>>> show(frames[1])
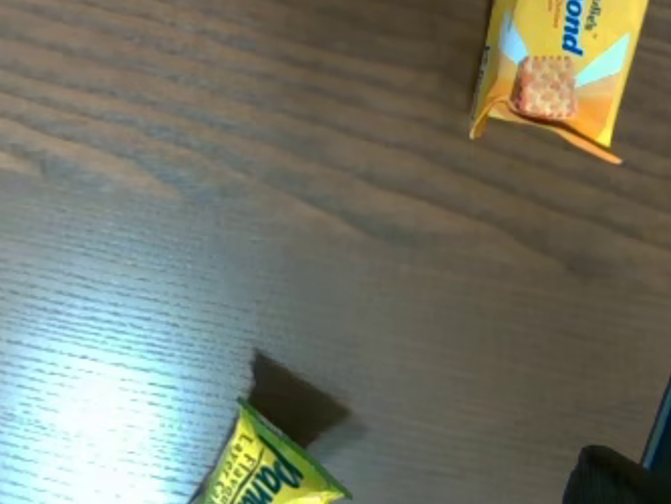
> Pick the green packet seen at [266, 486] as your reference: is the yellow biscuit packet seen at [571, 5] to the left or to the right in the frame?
Right
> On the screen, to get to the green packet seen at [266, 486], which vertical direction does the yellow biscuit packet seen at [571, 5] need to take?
Down
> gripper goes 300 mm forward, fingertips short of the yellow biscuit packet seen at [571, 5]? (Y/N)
N
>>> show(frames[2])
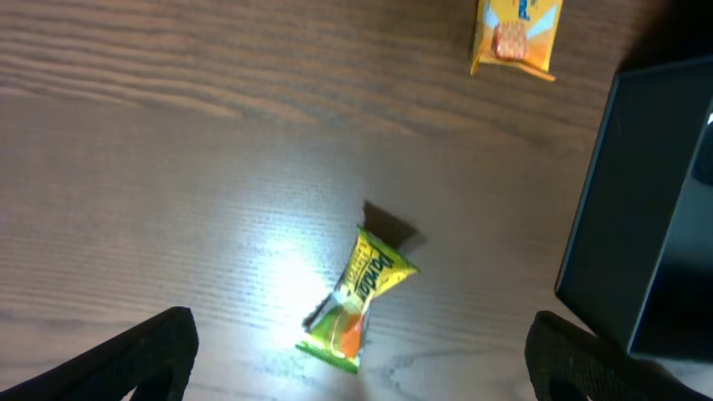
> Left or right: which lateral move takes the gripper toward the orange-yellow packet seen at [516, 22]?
Right
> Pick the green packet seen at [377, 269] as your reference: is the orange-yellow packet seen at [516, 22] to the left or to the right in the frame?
Right
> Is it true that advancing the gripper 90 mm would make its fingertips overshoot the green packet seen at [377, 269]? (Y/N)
N
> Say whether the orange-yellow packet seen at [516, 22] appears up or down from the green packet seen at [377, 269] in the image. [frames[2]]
Up
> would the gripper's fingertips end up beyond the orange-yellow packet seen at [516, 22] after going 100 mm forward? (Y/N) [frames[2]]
N
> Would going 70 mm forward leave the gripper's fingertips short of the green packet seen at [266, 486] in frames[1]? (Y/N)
Y
